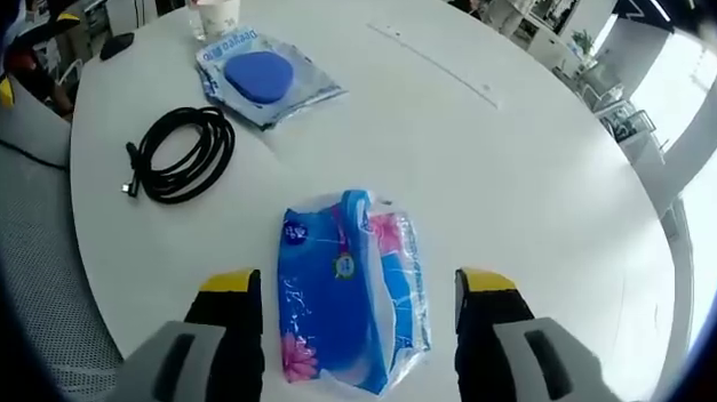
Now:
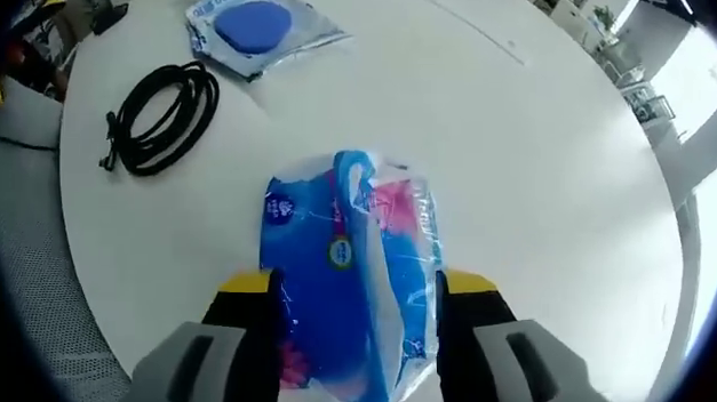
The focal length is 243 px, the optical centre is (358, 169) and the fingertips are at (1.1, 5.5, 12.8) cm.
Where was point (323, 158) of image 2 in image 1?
[328, 196]
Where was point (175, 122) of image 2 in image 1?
[197, 161]
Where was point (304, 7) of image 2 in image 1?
[304, 60]
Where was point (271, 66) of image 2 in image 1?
[282, 120]
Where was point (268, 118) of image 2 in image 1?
[280, 163]
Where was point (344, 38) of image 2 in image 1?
[341, 93]
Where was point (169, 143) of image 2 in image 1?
[192, 178]
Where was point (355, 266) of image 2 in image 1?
[358, 276]
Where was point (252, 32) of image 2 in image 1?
[259, 82]
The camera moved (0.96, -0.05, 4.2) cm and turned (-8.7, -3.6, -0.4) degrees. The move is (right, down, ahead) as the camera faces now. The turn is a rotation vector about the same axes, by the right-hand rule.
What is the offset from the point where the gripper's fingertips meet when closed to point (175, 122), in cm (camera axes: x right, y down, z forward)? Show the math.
In image 1: (197, 161)
Lens distortion: too large to triangulate
Depth by eye ≈ 14.6 cm
Right of the camera ≈ -14.1 cm
Down from the camera ≈ -3.6 cm
Offset = (right, down, depth) - fingertips = (-14.1, -3.6, 14.6) - (1.1, 5.5, 12.8) = (-15.2, -9.1, 1.8) cm
Between the fingers? no
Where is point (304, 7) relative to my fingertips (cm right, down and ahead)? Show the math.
In image 1: (304, 60)
Lens distortion: too large to triangulate
Depth by eye ≈ 22.1 cm
Right of the camera ≈ -5.9 cm
Down from the camera ≈ -18.0 cm
Offset = (right, down, depth) - fingertips = (-5.9, -18.0, 22.1) - (1.1, 5.5, 12.8) = (-7.0, -23.5, 9.3) cm
Between the fingers? no
